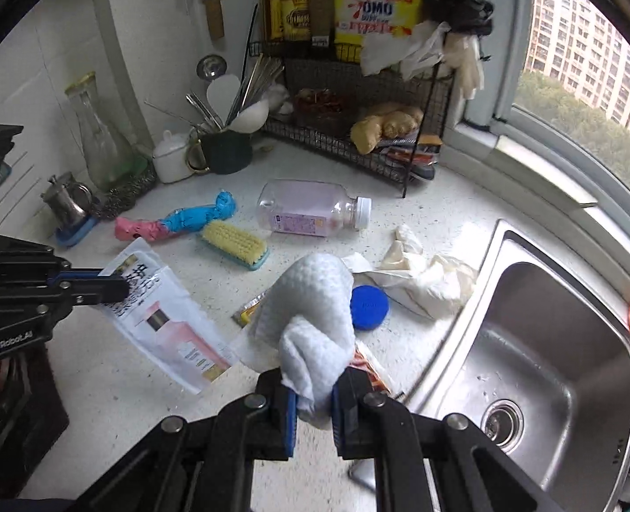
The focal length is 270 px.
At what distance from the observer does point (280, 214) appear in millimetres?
309

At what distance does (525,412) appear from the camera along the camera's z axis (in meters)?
0.318

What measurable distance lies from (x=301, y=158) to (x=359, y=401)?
0.442 m

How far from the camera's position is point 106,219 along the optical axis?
39.6cm

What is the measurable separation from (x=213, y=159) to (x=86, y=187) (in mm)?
249

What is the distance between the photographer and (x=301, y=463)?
17.1 cm

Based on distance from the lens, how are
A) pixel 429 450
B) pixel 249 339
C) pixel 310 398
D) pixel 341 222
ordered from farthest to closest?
pixel 341 222
pixel 249 339
pixel 310 398
pixel 429 450

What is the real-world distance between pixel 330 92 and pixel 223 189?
10.95 inches

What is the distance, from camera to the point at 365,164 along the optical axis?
1.331 feet

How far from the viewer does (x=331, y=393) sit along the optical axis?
8.7 centimetres

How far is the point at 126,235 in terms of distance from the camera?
0.308m

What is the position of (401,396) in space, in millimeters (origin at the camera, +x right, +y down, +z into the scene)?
(76, 120, 204)

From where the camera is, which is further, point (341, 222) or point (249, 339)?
point (341, 222)

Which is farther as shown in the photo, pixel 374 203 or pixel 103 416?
pixel 374 203

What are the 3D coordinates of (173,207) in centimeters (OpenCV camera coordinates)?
(-23.1, -8.3, 39.9)

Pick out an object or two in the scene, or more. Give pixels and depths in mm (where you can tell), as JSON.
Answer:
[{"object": "bunched white wipe", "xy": [314, 317], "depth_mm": 104}, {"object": "blue lid", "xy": [368, 307], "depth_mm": 245}, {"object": "flat pouch", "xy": [163, 317]}]

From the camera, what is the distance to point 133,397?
202 millimetres

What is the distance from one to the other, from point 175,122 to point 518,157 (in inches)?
24.41
